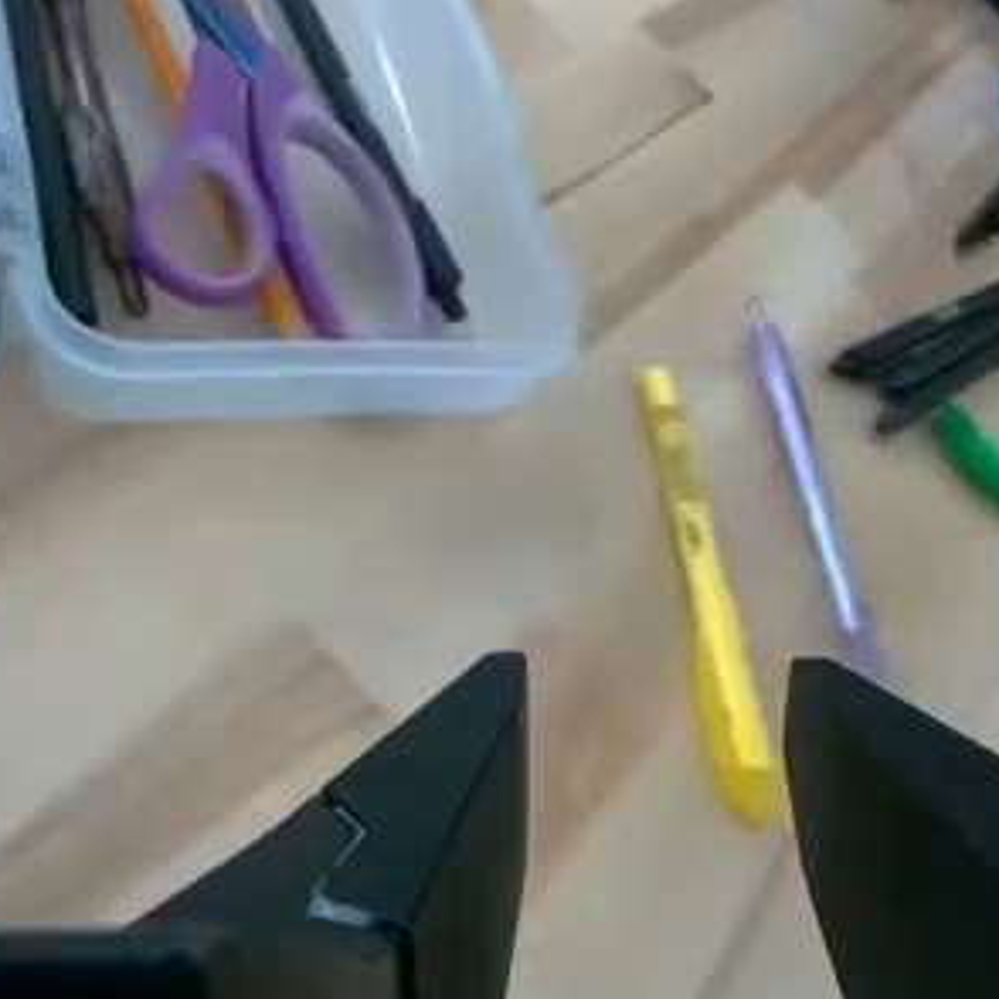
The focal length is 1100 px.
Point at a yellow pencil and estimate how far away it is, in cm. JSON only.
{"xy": [728, 705], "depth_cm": 29.1}
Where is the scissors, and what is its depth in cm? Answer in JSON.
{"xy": [253, 113], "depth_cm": 28.9}
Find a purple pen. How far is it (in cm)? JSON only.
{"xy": [766, 341], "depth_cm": 37.3}
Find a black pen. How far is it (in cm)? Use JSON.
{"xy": [440, 266], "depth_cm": 30.9}
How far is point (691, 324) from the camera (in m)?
0.366
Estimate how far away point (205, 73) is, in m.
0.286
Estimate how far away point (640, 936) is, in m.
0.256
